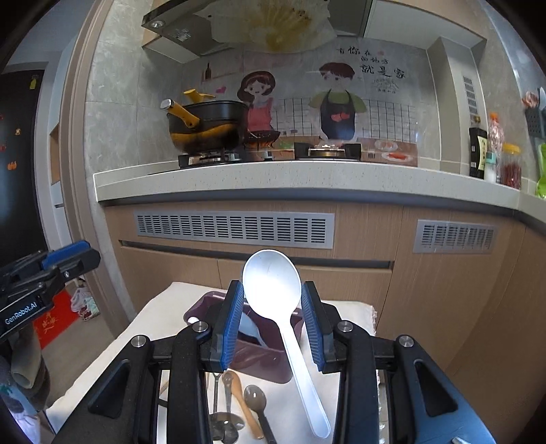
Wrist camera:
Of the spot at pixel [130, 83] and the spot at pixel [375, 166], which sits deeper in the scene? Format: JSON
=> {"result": "spot at pixel [130, 83]"}
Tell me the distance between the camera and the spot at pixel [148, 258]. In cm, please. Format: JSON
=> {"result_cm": 61.0}
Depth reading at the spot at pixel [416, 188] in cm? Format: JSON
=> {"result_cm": 33.4}
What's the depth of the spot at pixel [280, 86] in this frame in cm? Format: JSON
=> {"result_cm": 82.5}
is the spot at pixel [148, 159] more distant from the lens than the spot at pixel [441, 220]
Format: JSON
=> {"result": true}
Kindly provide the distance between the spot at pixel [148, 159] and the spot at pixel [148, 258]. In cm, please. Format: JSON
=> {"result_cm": 49.8}
